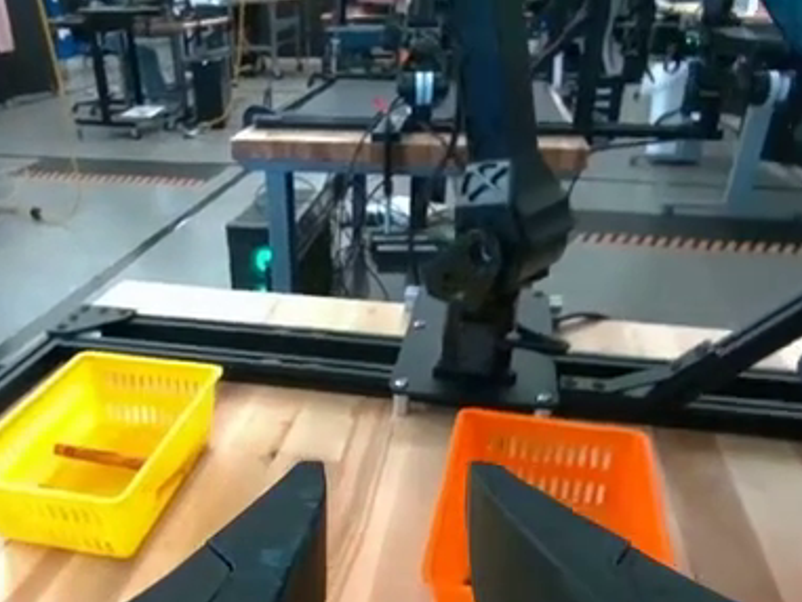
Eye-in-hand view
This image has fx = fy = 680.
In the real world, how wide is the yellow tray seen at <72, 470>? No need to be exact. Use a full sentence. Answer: The span of the yellow tray seen at <72, 470> from edge to edge is 6 inches.
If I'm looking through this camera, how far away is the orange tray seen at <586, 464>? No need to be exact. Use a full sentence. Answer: The orange tray seen at <586, 464> lies at roughly 17 inches from the camera.
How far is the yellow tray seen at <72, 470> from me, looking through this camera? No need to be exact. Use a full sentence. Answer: The distance between the lens and the yellow tray seen at <72, 470> is 18 inches.
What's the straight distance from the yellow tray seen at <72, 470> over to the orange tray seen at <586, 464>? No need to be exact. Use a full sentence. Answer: Measured in 3D, the distance from the yellow tray seen at <72, 470> to the orange tray seen at <586, 464> is 13 inches.
